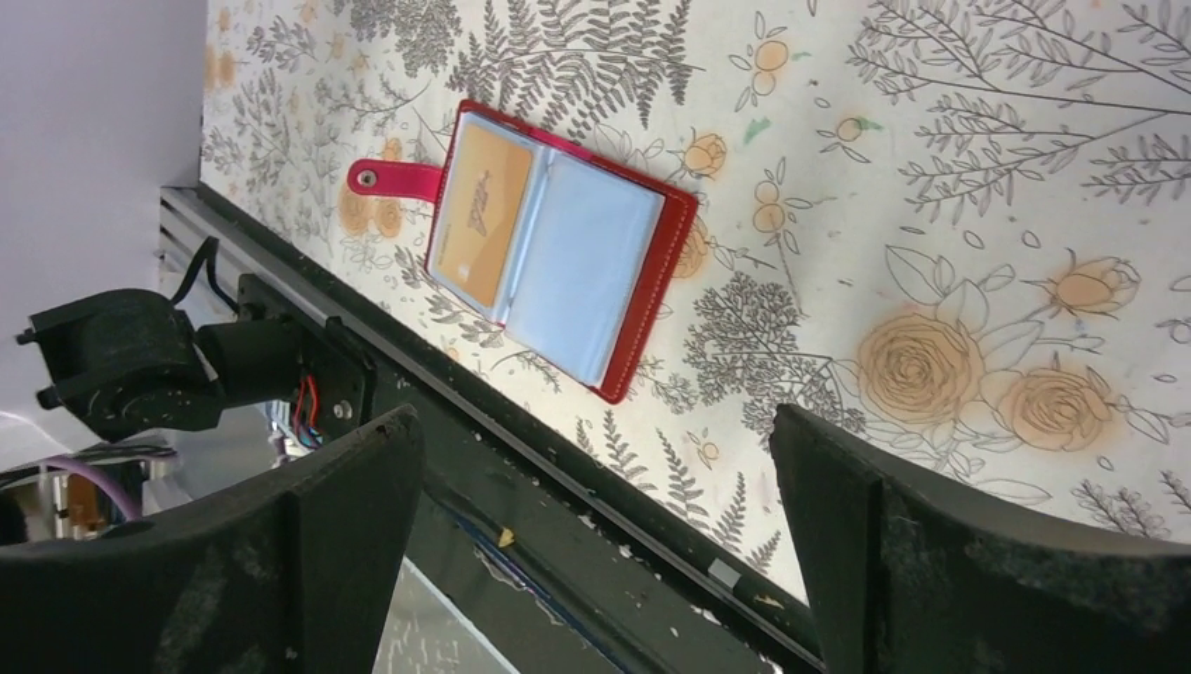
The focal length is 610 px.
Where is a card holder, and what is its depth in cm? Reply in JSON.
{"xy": [559, 228], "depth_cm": 29.0}
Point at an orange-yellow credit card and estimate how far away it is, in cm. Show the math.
Location: (493, 162)
Endpoints: (462, 291), (498, 135)
Size in pixels = √((498 - 462)² + (291 - 135)²) = 160 px
Physical size ≈ 8.6 cm
Depth = focal length · physical size / size in pixels = 610 · 8.6 / 160 = 32.8 cm
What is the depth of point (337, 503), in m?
0.100
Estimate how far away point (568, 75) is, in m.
0.288
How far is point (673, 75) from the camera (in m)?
0.255
